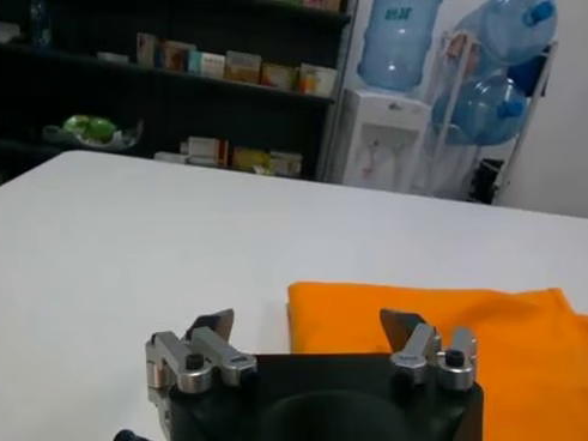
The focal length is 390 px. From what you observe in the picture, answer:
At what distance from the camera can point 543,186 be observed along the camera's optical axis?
2.10 metres

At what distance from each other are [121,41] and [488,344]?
187.5 cm

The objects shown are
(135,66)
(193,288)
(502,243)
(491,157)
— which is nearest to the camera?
(193,288)

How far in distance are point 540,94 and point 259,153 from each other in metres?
1.19

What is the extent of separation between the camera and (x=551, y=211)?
216.1 centimetres

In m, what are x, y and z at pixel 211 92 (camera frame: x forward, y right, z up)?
(1.776, -0.373, 0.574)

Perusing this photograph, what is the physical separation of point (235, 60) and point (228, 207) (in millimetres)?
1361

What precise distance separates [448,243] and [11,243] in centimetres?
46.2

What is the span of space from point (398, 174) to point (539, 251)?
45.72 inches

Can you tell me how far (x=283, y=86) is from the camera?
171.5 cm

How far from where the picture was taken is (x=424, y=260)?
1.423 ft

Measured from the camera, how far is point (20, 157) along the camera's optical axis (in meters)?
1.66

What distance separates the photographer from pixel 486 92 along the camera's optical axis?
1573 mm

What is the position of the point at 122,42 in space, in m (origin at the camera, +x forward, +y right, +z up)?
(1.701, -0.744, 0.770)

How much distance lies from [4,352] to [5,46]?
1.67 m

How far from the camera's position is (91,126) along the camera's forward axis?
1.58 metres

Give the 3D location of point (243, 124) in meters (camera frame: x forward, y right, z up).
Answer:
(1.842, -0.235, 0.449)

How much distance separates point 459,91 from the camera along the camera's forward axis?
5.329 feet

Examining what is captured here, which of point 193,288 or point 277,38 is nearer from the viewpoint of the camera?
point 193,288

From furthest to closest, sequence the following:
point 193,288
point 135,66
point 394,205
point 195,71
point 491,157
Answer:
point 491,157 → point 195,71 → point 135,66 → point 394,205 → point 193,288

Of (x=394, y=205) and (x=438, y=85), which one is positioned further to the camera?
(x=438, y=85)

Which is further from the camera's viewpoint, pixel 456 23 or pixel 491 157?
pixel 491 157

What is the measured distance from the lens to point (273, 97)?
1.80 meters
